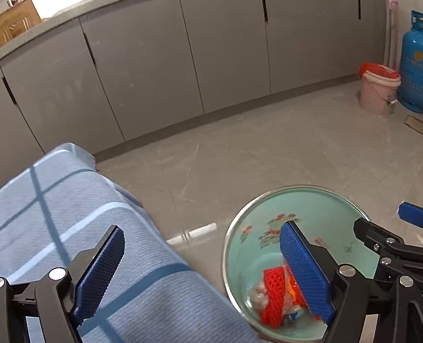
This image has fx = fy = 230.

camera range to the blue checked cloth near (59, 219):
22.7 cm
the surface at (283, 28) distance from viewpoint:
100.6 cm
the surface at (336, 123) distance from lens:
110.1 cm
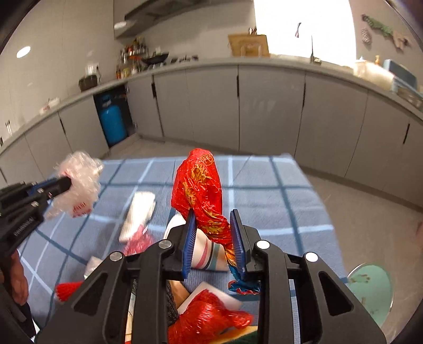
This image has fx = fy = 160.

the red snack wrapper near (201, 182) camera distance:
12.1 cm
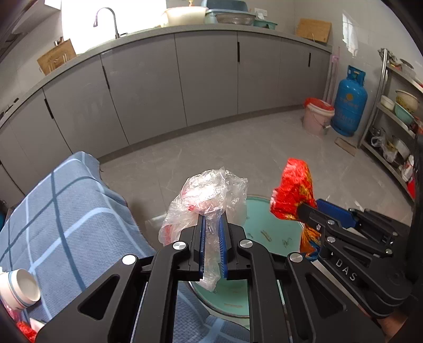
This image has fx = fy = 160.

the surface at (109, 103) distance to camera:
76.2 cm
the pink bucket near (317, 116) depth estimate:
98.2 cm
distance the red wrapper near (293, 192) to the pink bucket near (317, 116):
119.7 cm
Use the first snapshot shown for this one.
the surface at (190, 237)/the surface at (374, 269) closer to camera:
the surface at (374, 269)
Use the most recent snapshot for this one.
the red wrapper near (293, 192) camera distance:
14.8 cm
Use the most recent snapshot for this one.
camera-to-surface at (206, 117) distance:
112.2 cm
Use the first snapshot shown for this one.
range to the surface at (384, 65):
138.0 cm
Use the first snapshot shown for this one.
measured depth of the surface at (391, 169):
81.6 cm
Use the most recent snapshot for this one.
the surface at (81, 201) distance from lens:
19.3 cm
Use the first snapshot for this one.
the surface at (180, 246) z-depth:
74.6 cm
